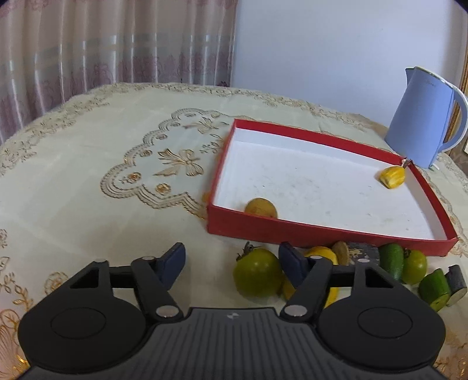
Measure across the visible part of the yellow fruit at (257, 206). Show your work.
True size ≈ 2.5 cm
Opposite edges: (247, 204), (276, 210)
Size in the image = √((276 − 247)² + (210 − 204)²) = 30 px
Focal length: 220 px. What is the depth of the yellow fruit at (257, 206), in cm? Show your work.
Depth = focal length × true size / size in the image = 220 × 2.5 / 30 = 18.3 cm
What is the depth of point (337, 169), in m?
0.291
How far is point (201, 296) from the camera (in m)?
0.143
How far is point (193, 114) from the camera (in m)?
0.397
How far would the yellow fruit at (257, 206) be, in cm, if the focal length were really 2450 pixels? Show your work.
Depth = focal length × true size / size in the image = 2450 × 2.5 / 30 = 204.2 cm
